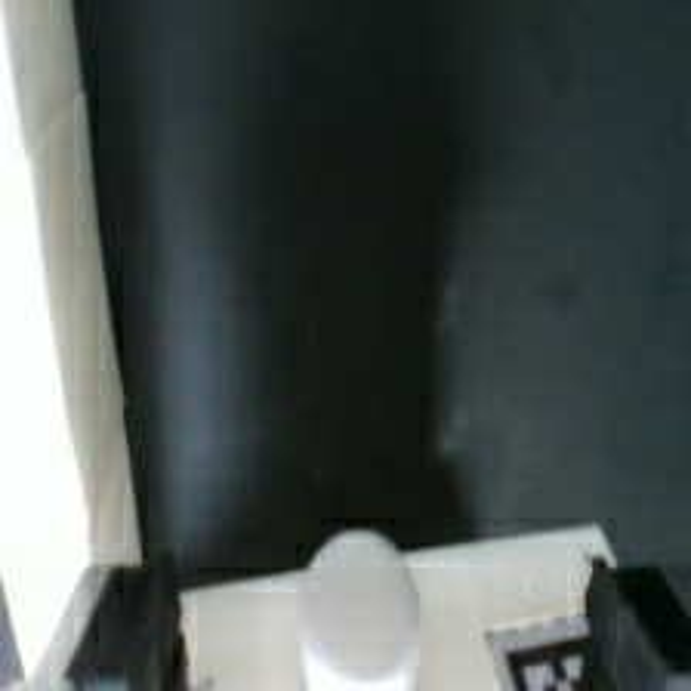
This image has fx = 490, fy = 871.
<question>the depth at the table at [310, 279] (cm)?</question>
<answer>Roughly 13.6 centimetres from the viewpoint.</answer>
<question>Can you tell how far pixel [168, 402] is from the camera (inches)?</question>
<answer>Its depth is about 5.6 inches.</answer>
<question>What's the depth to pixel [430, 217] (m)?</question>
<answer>Estimated at 0.135 metres.</answer>
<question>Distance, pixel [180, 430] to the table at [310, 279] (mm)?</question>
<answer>I get 47 millimetres.</answer>
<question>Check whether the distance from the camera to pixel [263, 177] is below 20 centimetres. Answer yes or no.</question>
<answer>yes</answer>
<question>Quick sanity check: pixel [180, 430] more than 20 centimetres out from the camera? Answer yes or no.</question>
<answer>no</answer>
